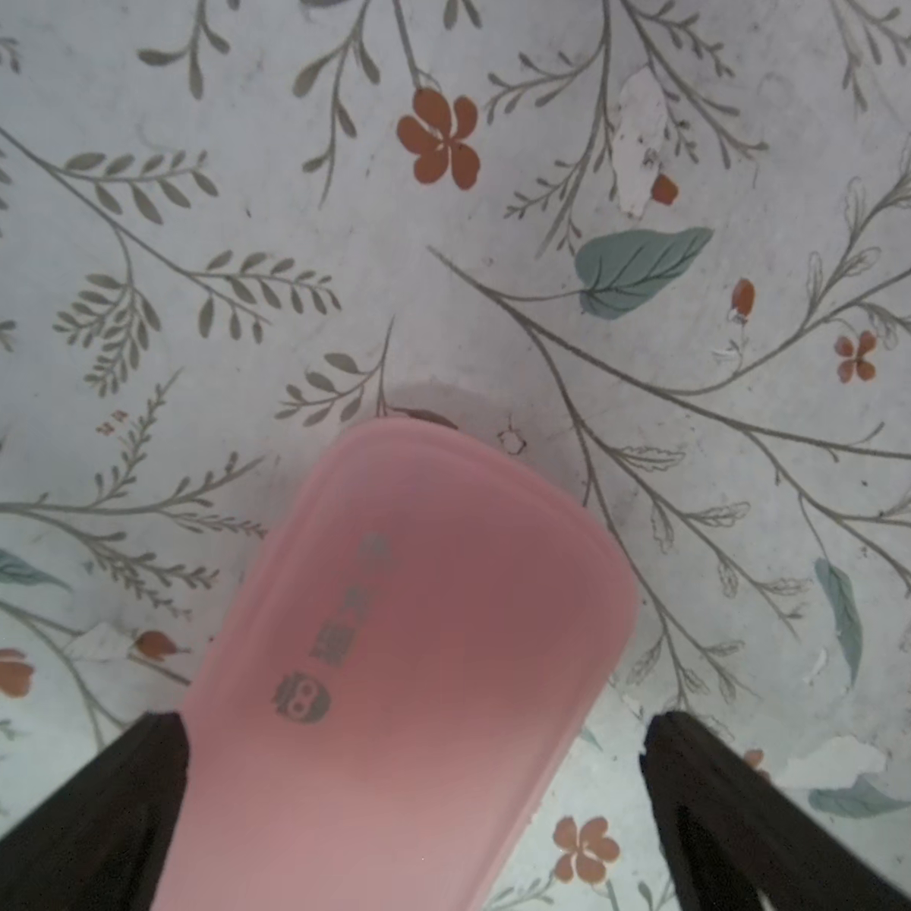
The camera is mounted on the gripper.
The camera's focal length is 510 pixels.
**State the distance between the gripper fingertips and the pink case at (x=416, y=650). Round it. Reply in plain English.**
That's about 0.02 m.

